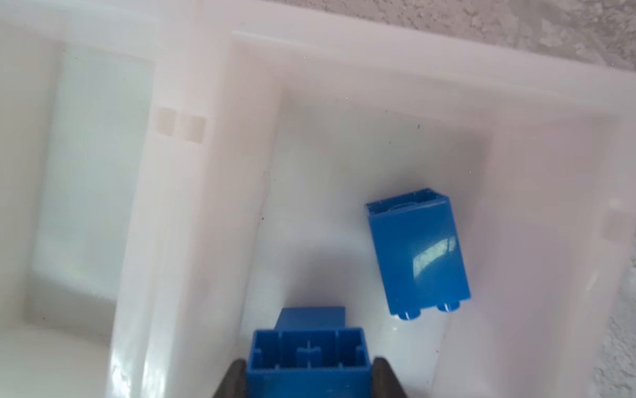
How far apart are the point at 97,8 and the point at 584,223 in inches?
5.60

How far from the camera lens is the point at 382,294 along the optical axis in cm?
17.6

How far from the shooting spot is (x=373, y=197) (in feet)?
0.559

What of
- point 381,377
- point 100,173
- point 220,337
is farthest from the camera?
point 100,173

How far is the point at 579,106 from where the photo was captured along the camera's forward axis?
8.9cm

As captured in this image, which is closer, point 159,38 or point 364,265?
point 159,38

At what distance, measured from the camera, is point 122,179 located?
182 mm

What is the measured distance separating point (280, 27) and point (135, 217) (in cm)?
6.5

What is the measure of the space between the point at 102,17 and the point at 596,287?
0.504ft

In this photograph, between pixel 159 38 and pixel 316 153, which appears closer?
pixel 159 38

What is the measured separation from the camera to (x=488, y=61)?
87 mm

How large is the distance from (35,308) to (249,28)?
7.85 inches

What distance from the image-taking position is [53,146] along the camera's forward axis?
0.602 ft

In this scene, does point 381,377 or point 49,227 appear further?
point 49,227

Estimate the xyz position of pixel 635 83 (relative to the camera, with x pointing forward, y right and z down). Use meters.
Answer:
(0.085, 0.075, -0.026)

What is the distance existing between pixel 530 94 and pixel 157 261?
0.355 ft

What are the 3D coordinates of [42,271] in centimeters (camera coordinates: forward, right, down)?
(19.2, -15.1, 3.7)

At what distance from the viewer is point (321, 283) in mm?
178

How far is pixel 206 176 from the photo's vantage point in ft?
0.322

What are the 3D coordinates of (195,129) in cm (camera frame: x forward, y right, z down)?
(9.6, -3.4, -1.8)

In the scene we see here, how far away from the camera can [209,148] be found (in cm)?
9.6

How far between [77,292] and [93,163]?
6.7 cm

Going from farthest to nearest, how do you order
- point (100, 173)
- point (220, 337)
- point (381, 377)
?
point (100, 173), point (220, 337), point (381, 377)
